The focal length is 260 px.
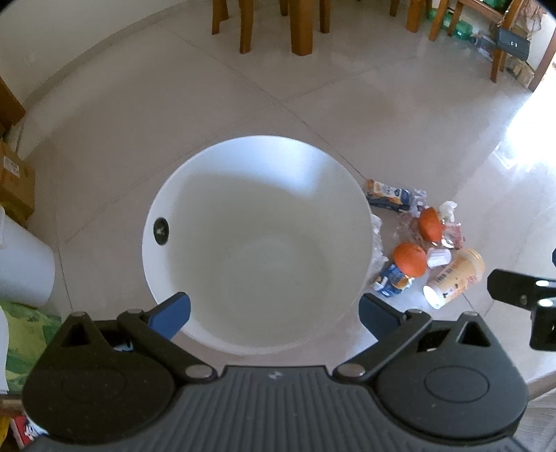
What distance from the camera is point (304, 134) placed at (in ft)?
2.108

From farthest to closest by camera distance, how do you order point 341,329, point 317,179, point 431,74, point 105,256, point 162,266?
point 431,74
point 105,256
point 341,329
point 317,179
point 162,266

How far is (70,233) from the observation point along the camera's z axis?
0.558 metres

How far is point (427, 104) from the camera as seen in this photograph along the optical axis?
2.280ft

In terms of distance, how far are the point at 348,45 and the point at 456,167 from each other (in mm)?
703

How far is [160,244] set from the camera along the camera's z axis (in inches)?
11.15

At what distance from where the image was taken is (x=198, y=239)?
37.2 centimetres

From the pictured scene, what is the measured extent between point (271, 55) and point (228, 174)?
79.7 centimetres

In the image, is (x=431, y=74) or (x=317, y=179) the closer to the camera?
(x=317, y=179)

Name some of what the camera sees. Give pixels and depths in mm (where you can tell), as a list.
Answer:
- white round bin (181, 195): 302 mm
- white bucket (24, 268)
- cardboard box (16, 184)

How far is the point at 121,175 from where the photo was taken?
62.4 centimetres

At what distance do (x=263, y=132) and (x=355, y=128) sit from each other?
0.819 feet

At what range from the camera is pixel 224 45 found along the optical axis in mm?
893

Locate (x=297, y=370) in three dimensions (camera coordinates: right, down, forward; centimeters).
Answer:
(0.5, 3.5, 6.2)

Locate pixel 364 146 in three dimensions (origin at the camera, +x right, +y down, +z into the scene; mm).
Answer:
(225, -235, 620)

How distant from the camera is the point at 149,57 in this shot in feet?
3.026

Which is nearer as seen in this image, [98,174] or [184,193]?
[184,193]

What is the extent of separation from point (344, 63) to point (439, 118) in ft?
1.317
